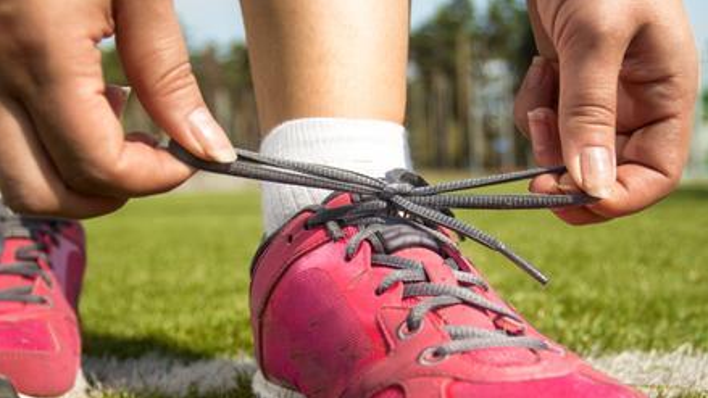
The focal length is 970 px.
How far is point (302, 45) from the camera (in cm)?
48.4
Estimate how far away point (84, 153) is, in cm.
32.5
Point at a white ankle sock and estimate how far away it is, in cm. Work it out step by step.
Position in the image: (333, 152)
Endpoints: (260, 186), (403, 128)
Span in the image = sqrt((403 - 260)^2 + (186 - 128)^2) = 154 px
Actual span: about 7.8 cm
Distance = focal length * actual span / span in the image = 970 * 7.8 / 154 = 49.1 cm
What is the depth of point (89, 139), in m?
0.32
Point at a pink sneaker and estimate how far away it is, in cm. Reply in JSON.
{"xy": [457, 395], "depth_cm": 37.2}
